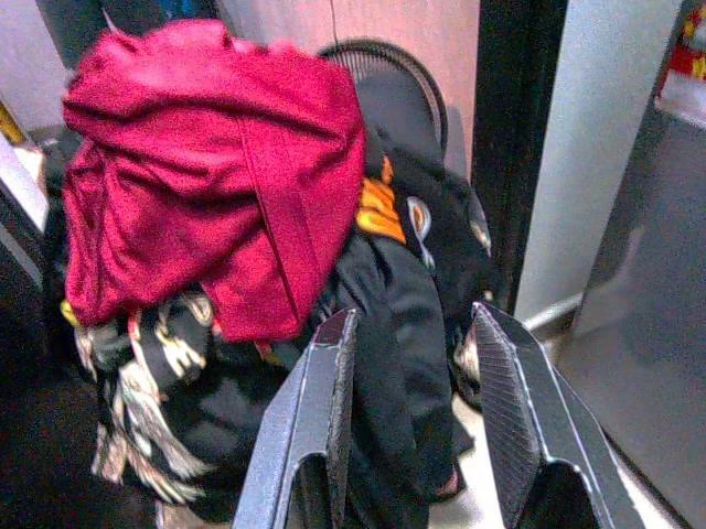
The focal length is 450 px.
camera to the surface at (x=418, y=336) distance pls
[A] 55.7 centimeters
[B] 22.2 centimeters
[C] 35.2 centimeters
C

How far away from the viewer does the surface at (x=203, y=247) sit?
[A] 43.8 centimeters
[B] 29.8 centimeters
B

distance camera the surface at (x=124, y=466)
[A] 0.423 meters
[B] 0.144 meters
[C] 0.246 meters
A

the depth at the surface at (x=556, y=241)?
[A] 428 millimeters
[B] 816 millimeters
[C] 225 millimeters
B

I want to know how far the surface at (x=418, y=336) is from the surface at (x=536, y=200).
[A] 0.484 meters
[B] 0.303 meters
A

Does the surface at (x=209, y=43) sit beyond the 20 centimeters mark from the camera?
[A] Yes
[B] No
A

